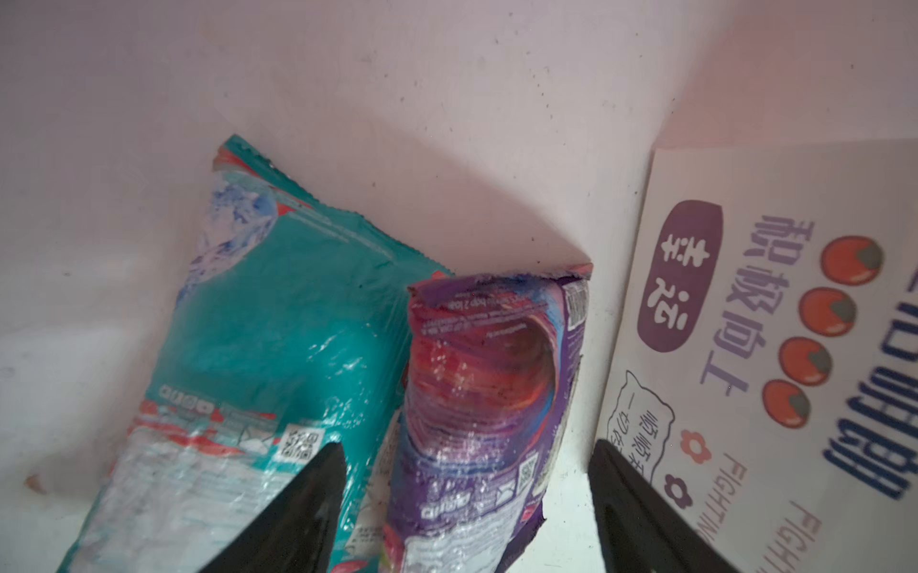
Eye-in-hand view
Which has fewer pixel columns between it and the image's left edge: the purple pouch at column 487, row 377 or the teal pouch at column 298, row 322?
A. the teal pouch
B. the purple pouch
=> A
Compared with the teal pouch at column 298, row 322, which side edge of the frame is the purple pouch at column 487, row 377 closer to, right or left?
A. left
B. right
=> B
